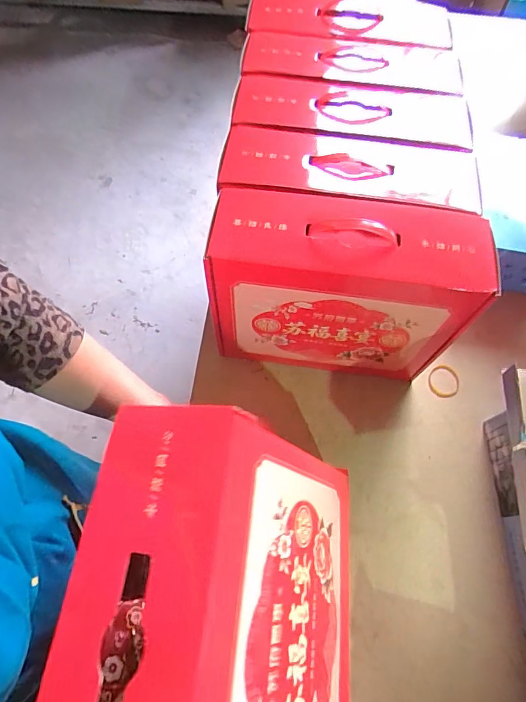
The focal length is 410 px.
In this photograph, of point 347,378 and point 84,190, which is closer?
point 347,378

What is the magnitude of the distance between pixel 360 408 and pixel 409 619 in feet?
0.977

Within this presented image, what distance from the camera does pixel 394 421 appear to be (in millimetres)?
678

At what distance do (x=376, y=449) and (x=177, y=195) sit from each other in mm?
1574

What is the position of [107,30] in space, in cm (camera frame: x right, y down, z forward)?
(-83.7, -172.0, 219.6)

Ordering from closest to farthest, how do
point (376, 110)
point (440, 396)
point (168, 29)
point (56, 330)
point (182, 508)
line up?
point (182, 508), point (56, 330), point (376, 110), point (440, 396), point (168, 29)

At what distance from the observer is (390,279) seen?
0.469 meters

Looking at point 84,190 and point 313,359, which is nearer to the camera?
point 313,359

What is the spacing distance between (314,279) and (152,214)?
1478 mm

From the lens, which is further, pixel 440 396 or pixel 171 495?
pixel 440 396

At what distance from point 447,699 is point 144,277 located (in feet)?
4.916

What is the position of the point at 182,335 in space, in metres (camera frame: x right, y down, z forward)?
(-0.314, -0.060, 1.586)

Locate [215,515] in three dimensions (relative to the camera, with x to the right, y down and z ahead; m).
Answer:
(-0.036, 0.125, 0.310)

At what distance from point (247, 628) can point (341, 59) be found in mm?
748

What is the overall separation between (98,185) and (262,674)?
1.948 metres

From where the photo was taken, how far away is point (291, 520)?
0.373 metres

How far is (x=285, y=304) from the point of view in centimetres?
53.6

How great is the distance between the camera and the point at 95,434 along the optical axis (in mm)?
1335

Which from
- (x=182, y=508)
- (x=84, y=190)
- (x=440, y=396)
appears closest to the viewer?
(x=182, y=508)

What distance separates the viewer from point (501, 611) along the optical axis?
1.841 ft

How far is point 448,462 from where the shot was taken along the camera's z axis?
2.155 feet

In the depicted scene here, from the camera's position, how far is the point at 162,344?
160.2 centimetres

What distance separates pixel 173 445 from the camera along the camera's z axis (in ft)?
1.064
